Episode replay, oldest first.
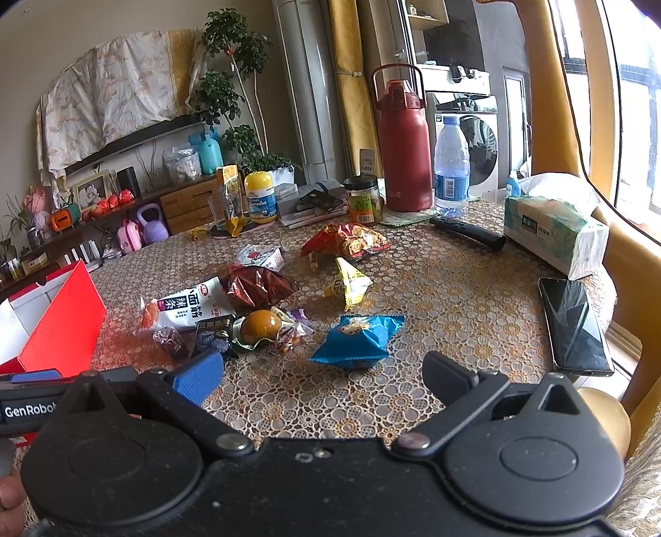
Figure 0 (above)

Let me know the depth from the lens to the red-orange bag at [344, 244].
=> The red-orange bag at [344, 244] is at a depth of 391 mm.
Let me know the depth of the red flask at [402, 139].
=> From the lens, the red flask at [402, 139] is about 512 mm away.
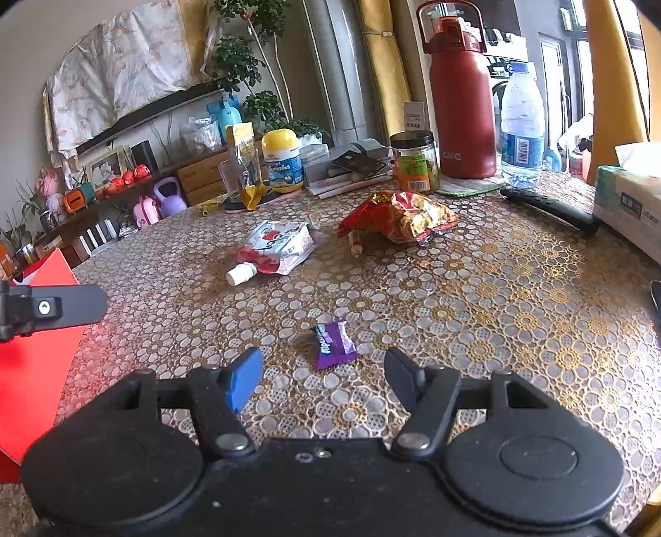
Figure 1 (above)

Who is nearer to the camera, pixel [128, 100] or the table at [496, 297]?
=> Of pixel [128, 100] and the table at [496, 297], the one in front from the camera's view is the table at [496, 297].
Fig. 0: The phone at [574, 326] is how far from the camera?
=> The scene depth at the phone at [574, 326] is 236 mm.
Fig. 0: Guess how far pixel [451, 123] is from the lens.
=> The camera sees pixel [451, 123] at a depth of 454 mm.
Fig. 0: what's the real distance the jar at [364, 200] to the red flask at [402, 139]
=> From the jar at [364, 200] to the red flask at [402, 139] it is 142 mm.
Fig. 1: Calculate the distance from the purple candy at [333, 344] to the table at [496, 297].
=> The distance of the purple candy at [333, 344] from the table at [496, 297] is about 133 mm.
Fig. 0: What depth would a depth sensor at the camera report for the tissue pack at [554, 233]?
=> The scene depth at the tissue pack at [554, 233] is 308 mm.
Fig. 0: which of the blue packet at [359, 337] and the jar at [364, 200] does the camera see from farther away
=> Between the blue packet at [359, 337] and the jar at [364, 200], the more distant from the lens is the jar.
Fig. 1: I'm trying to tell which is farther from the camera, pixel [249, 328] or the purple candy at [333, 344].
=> For pixel [249, 328] versus the purple candy at [333, 344], the deeper object is pixel [249, 328].
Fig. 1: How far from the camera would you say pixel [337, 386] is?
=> The camera is separated from pixel [337, 386] by 186 mm.
